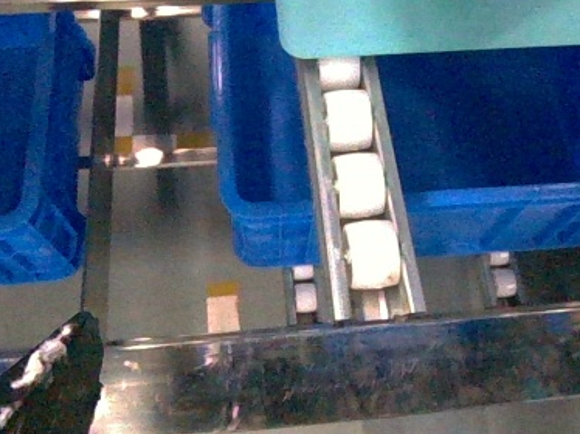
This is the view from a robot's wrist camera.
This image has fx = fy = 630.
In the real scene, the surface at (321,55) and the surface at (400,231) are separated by 9.5 centimeters, point to point.
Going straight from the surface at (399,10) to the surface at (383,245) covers 10.4 centimeters.
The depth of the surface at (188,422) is 25.3 centimeters.
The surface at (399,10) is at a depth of 27.1 centimeters.
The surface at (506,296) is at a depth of 66.4 centimeters.
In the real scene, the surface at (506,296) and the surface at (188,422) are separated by 49.2 centimeters, point to point.
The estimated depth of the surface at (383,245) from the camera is 27.6 centimeters.
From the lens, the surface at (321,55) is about 30.4 centimeters away.
